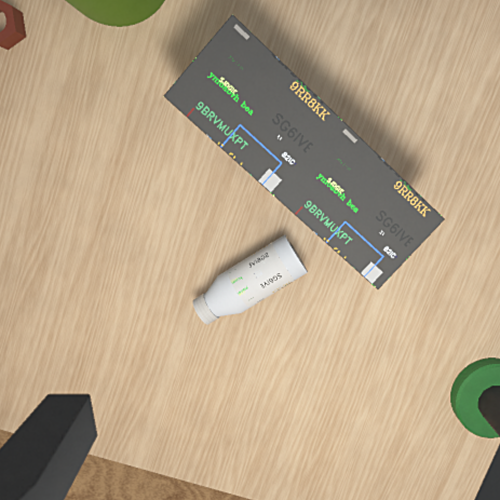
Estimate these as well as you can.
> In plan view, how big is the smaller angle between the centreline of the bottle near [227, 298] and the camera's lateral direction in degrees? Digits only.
32
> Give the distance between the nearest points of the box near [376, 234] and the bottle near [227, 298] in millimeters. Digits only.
27
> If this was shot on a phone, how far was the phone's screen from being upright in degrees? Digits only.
80
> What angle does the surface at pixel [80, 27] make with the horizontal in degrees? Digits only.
0
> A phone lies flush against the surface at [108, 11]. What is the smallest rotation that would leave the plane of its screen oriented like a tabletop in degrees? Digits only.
90
